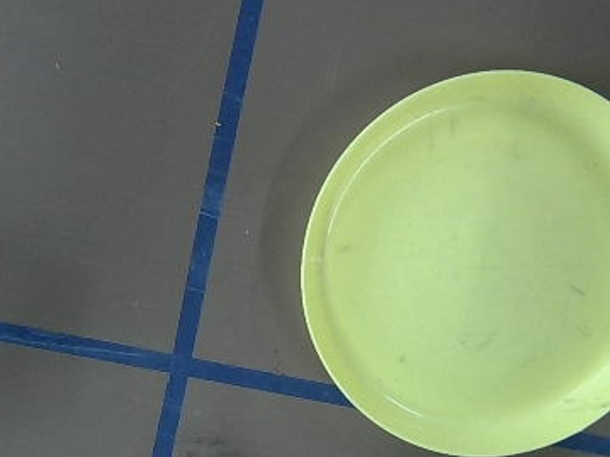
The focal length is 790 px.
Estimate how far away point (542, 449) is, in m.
0.410
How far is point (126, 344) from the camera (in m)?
0.393
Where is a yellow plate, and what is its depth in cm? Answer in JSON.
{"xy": [497, 260], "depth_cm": 38.8}
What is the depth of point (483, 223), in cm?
38.4
